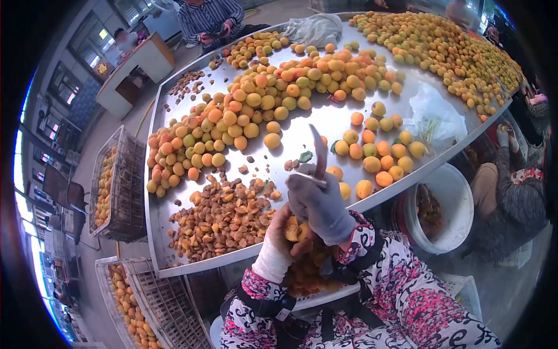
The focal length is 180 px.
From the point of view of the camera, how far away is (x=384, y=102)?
539mm

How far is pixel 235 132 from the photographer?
508 millimetres

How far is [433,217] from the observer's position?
0.576 metres

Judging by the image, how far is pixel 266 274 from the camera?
11.20 inches

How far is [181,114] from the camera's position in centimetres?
68.7

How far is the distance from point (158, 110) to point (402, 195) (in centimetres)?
119.2

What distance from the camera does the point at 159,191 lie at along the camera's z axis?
527 millimetres

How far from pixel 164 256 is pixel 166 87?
97.4cm

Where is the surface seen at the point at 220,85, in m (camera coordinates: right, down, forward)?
(-0.313, -0.441, 0.717)

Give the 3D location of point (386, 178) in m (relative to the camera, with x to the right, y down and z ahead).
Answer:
(0.248, -0.001, 0.395)

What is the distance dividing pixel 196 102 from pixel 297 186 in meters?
0.763

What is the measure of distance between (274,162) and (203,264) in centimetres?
34.8

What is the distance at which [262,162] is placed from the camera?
1.684ft

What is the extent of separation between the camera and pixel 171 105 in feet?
2.421

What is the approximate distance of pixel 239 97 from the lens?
483 millimetres

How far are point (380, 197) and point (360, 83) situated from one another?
38.5 cm

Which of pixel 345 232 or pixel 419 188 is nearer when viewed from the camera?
pixel 345 232

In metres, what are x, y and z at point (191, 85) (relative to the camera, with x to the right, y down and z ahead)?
(-0.499, -0.490, 0.748)

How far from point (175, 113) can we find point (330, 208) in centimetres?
85.0
